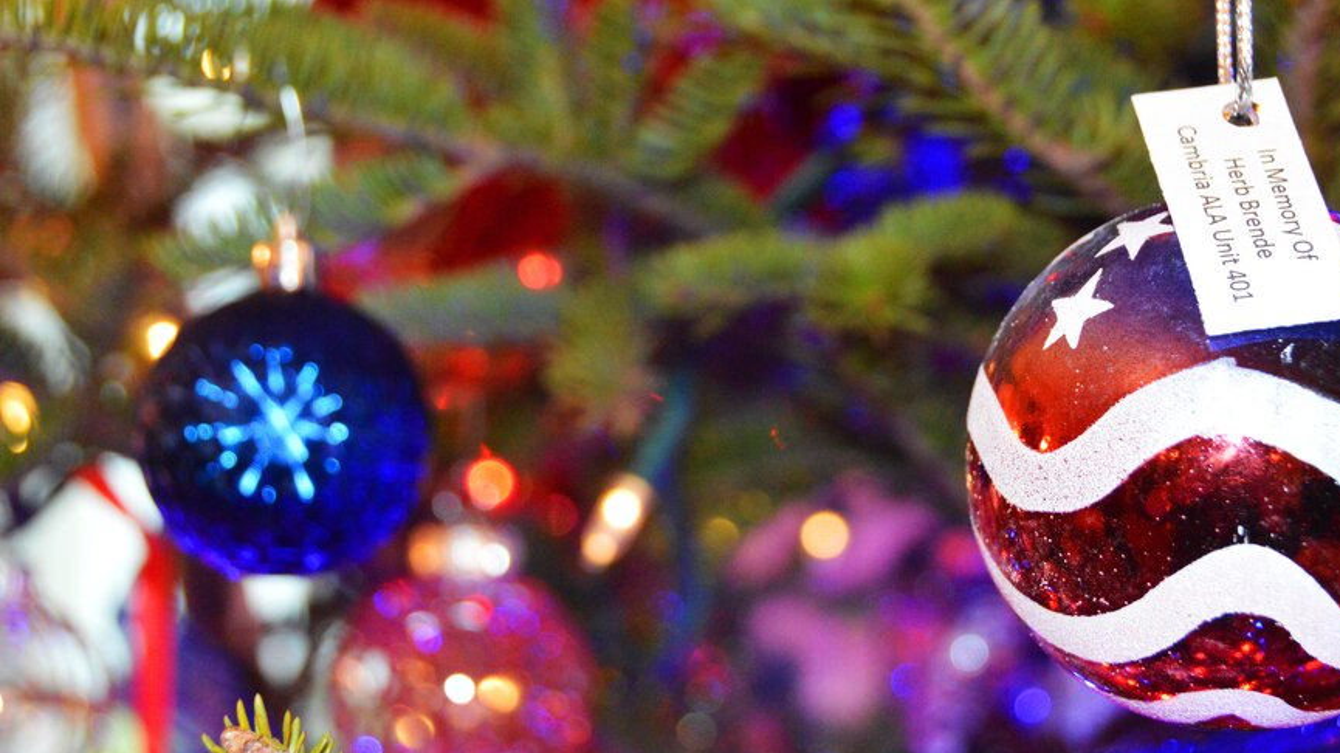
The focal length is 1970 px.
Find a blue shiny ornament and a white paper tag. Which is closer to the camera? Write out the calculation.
Blue shiny ornament: at (282, 434), depth ≈ 37.4 cm
White paper tag: at (1247, 211), depth ≈ 31.1 cm
Comparison: 31.1 < 37.4
Answer: white paper tag
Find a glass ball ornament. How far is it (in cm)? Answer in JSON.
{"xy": [1236, 481], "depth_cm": 29.4}
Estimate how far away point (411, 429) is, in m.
0.395
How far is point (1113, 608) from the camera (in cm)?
30.3
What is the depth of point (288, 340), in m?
0.380
